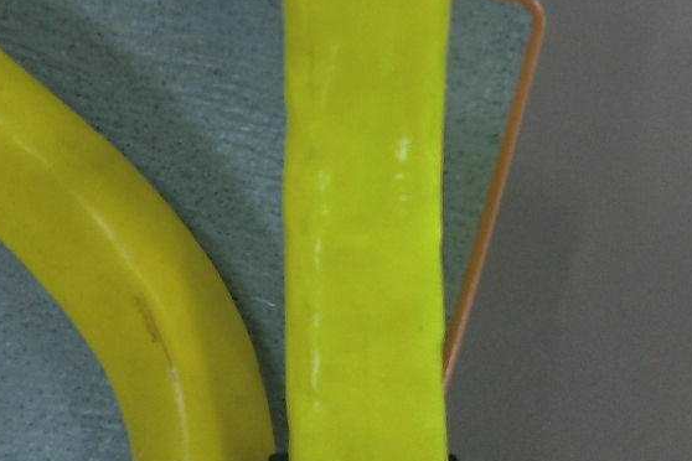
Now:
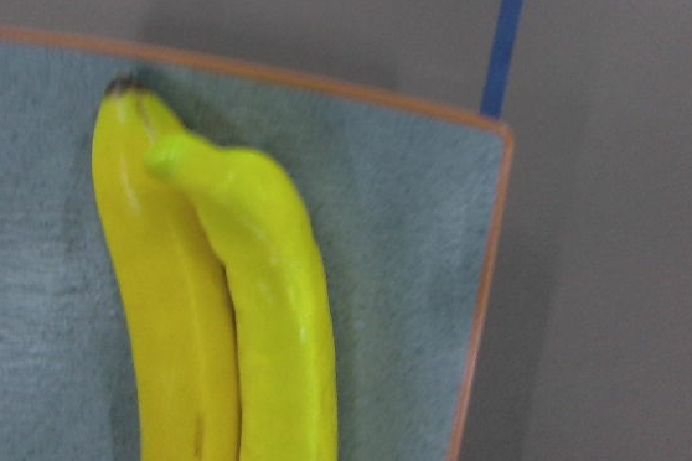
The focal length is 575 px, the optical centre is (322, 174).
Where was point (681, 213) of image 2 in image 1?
out of view
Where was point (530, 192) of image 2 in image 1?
[547, 143]
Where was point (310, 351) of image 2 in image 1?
moved
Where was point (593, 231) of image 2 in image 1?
[618, 199]
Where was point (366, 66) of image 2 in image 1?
out of view
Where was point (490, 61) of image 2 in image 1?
out of view
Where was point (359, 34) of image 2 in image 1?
out of view
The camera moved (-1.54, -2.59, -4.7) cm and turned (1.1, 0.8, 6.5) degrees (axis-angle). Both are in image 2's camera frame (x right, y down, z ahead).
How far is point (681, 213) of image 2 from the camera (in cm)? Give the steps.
Match in image 1: out of view, so can't triangulate
Estimated depth ≈ 27.3 cm
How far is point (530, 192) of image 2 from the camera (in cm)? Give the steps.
Match in image 1: (547, 143)
Lens distortion: small
Without the rotation = (547, 143) rotated by (-1.1, -0.8, -6.5) degrees = (533, 130)
Shift in y = 130 - 192 = -62 px
Pixels from centre = 130 - 174 = -44 px
Depth = (focal length * move down - pixels from centre * move ahead) / shift = (575 * (-2.59) - (-44) * (-4.7)) / (-62) = (-1489.25 - 206.8) / (-62) = -1696.05 / (-62) = 27.4 cm
